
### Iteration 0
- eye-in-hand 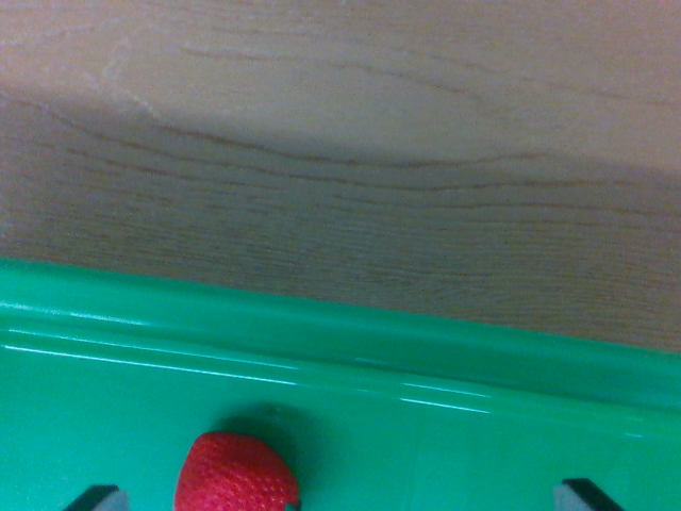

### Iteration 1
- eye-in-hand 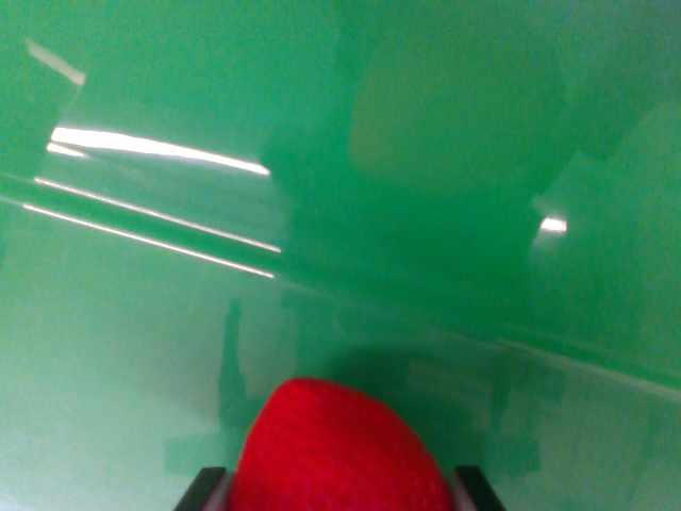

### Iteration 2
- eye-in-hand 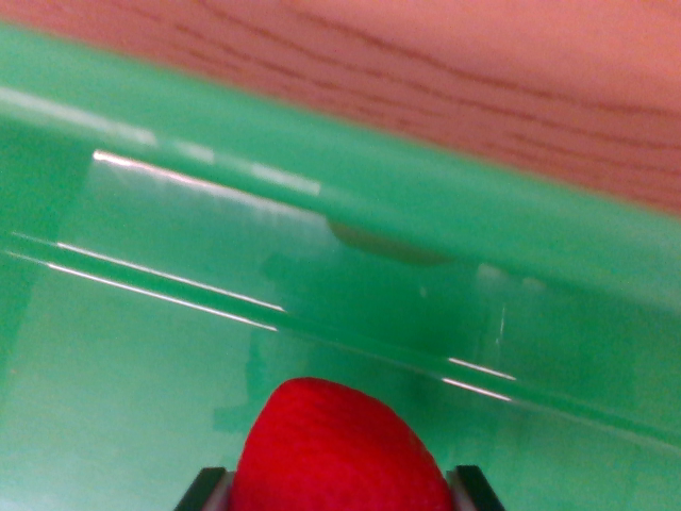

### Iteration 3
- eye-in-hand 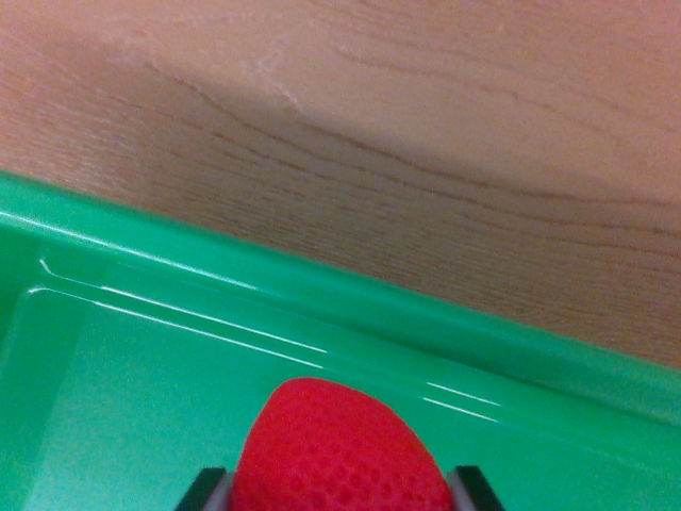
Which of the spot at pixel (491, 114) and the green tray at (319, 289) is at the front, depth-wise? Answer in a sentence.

It looks like the green tray at (319, 289) is nearer.

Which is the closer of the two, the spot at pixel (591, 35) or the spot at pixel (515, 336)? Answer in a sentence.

The spot at pixel (515, 336) is nearer the lens.

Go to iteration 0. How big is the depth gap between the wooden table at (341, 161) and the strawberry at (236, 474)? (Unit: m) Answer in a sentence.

My estimate is 0.046 m.

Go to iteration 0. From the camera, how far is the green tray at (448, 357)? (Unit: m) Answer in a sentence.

The camera is 0.144 m from the green tray at (448, 357).

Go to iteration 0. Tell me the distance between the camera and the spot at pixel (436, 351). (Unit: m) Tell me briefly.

About 0.144 m.

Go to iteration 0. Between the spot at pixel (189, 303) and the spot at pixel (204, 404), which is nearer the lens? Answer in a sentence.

The spot at pixel (189, 303) is closest.

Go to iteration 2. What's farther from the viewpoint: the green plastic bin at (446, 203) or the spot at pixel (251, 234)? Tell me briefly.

The spot at pixel (251, 234), by depth.

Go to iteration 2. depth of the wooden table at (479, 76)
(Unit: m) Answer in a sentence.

That's 0.209 m.

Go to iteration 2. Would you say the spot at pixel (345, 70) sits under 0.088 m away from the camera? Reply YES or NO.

NO

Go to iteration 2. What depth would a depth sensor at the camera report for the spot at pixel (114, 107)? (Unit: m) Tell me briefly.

Maybe 0.079 m.

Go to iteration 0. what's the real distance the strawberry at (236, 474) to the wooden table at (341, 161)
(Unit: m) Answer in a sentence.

I'd say 0.132 m.

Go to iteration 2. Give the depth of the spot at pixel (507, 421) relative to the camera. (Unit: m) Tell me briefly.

0.199 m or so.

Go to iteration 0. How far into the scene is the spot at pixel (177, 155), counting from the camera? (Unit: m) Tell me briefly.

Close to 0.278 m.

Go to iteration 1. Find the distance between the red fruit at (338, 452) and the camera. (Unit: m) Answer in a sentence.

It's roughly 0.137 m from the lens.

